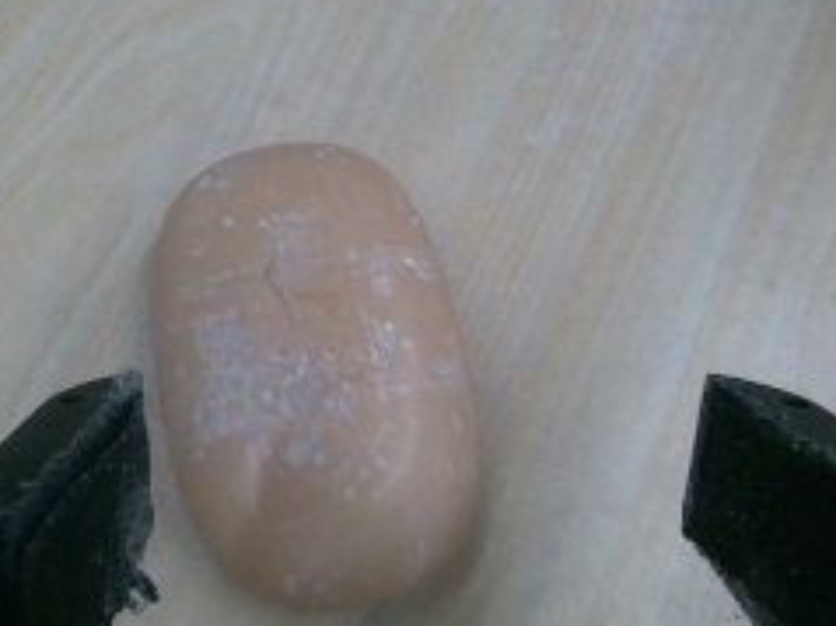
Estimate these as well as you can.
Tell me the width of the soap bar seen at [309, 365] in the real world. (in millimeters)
57 mm
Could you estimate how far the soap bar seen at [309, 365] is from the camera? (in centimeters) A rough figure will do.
13 cm
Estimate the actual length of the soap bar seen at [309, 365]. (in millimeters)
89 mm
